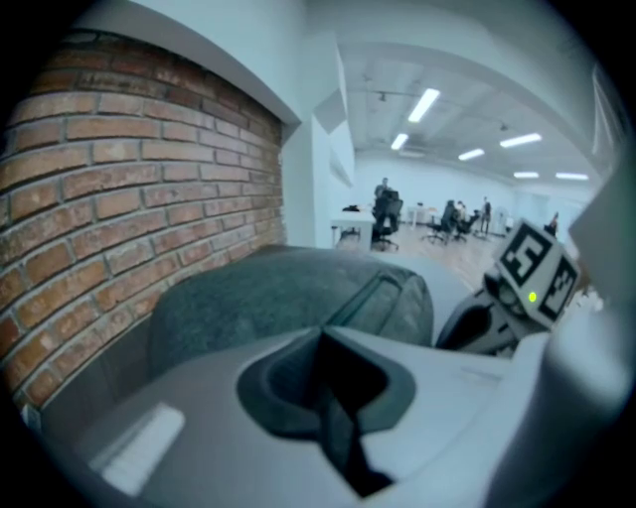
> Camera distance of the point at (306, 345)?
around 0.08 metres
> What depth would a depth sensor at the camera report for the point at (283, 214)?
around 0.87 metres
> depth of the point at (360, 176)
around 4.51 metres
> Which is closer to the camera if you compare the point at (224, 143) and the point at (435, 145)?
the point at (224, 143)
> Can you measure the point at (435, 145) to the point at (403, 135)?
around 1.46 metres
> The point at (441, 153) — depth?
around 3.43 metres
